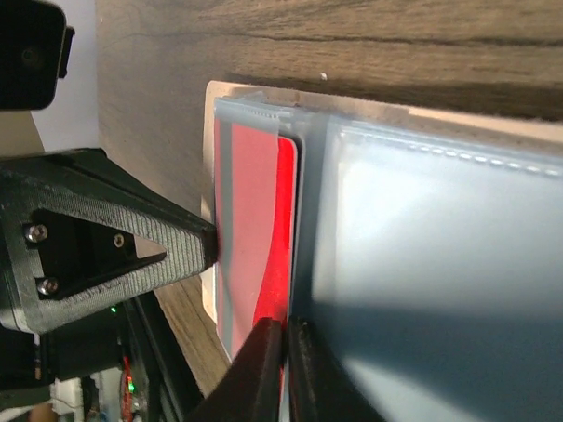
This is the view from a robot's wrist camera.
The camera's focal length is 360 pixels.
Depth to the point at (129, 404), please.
Roughly 33.9 cm.

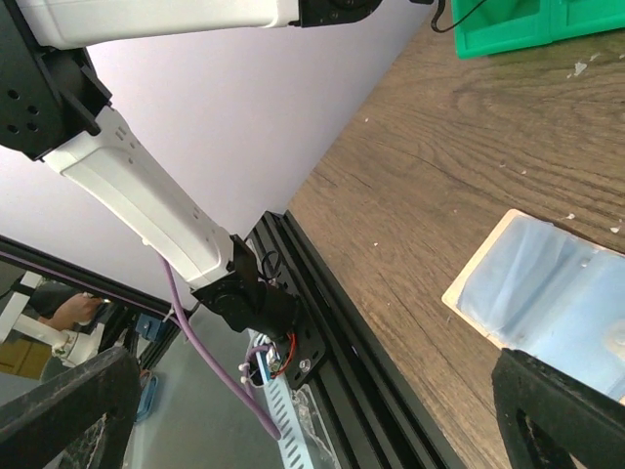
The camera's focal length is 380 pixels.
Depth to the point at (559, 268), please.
Roughly 28.0 cm.

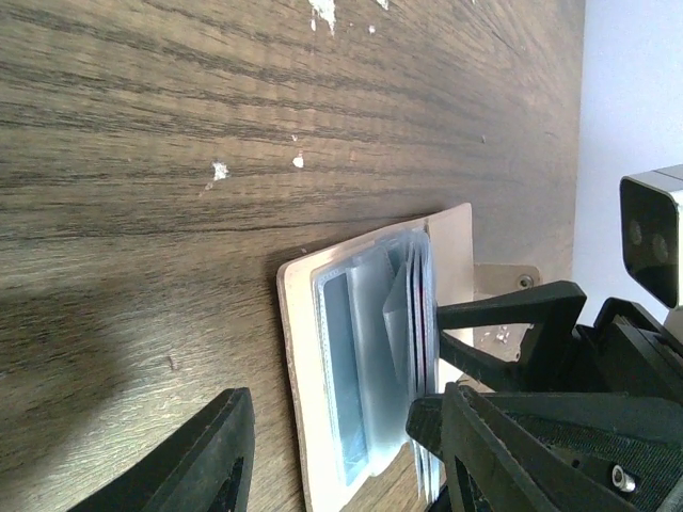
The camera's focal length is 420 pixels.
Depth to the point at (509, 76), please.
Roughly 33.2 cm.

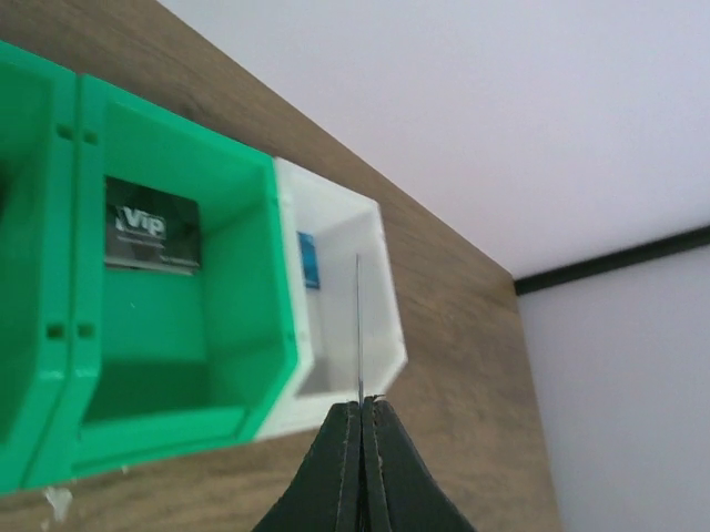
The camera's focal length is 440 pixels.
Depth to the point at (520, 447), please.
Roughly 68.2 cm.

